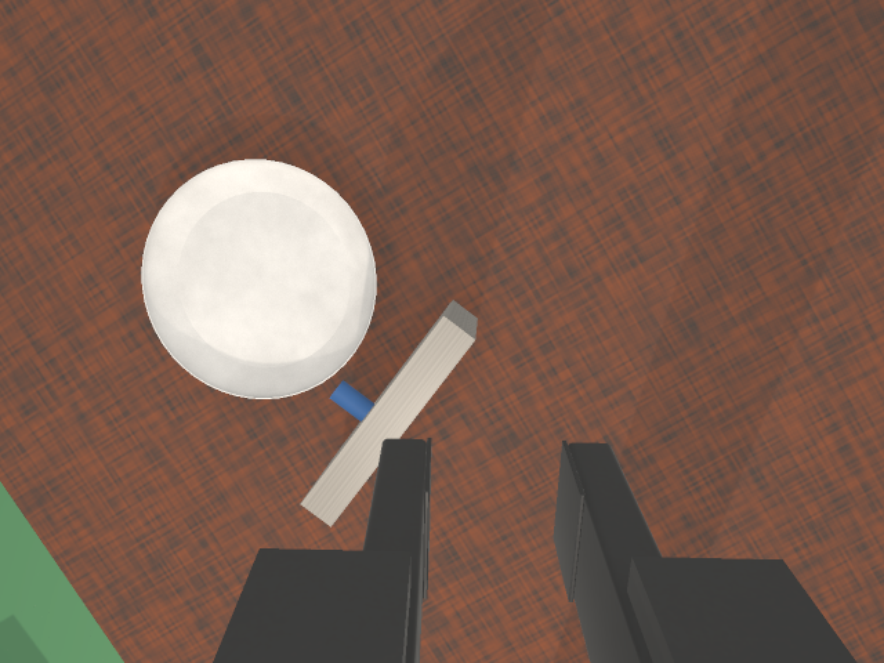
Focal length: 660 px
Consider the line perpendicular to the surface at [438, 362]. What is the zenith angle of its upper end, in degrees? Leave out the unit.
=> 0
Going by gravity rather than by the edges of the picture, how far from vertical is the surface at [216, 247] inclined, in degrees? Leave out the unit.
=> 90
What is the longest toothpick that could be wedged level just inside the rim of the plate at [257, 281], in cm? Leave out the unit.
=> 17.8
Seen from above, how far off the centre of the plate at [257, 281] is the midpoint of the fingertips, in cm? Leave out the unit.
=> 17.3
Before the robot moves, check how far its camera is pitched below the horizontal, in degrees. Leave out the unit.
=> 82
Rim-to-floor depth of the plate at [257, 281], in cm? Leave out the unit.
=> 1.3
